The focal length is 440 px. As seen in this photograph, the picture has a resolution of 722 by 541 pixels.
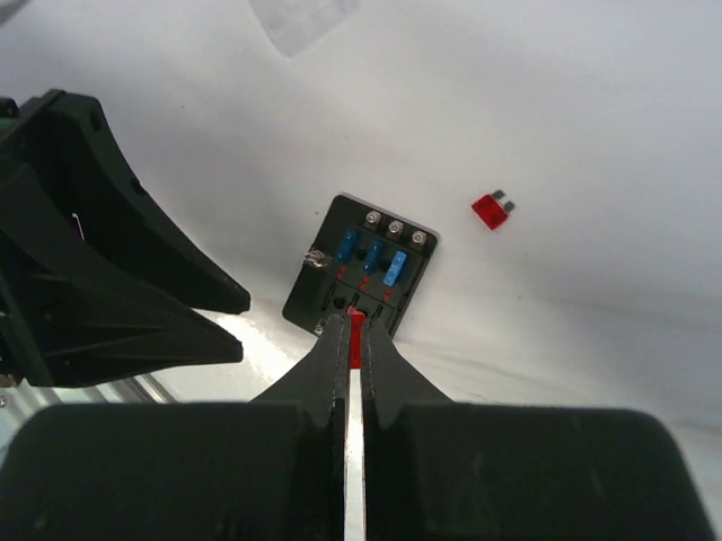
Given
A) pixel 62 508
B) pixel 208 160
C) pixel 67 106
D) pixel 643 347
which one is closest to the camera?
pixel 62 508

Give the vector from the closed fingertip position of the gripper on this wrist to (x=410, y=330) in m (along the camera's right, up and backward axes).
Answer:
(0.032, -0.016, -0.111)

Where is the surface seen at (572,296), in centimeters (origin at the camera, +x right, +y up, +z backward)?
(11.1, -1.3, -23.6)

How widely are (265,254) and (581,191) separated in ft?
0.63

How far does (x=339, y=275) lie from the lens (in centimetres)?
26.4

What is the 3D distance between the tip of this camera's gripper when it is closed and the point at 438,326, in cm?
11.7

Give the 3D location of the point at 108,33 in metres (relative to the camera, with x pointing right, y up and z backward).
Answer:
(-0.207, 0.195, -0.355)

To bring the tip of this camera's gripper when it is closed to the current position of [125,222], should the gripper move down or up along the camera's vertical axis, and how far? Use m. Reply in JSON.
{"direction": "up", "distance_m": 0.040}

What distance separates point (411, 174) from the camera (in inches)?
10.54

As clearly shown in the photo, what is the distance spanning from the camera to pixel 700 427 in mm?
214

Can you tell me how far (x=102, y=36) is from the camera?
14.07 inches

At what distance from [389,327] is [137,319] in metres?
0.13

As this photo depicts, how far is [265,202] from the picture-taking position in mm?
295

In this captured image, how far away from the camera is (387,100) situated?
277 mm

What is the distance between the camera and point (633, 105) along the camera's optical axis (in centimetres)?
23.5

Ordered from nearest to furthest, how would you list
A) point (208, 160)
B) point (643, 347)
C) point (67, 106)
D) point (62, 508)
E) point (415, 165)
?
point (62, 508), point (67, 106), point (643, 347), point (415, 165), point (208, 160)

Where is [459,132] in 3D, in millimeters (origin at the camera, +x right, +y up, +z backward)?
(56, 83, -261)

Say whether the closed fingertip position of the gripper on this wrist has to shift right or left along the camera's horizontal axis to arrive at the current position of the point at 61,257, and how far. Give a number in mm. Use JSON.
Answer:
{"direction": "left", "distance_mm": 101}

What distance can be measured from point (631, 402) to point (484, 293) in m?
0.09

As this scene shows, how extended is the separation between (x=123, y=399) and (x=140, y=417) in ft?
1.09

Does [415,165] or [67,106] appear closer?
[67,106]

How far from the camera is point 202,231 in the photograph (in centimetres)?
30.8

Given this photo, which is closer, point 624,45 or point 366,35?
point 624,45

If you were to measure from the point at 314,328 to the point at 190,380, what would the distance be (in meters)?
0.10

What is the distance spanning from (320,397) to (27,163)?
0.435 ft

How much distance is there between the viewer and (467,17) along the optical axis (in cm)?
26.6

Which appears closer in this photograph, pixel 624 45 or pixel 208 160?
pixel 624 45
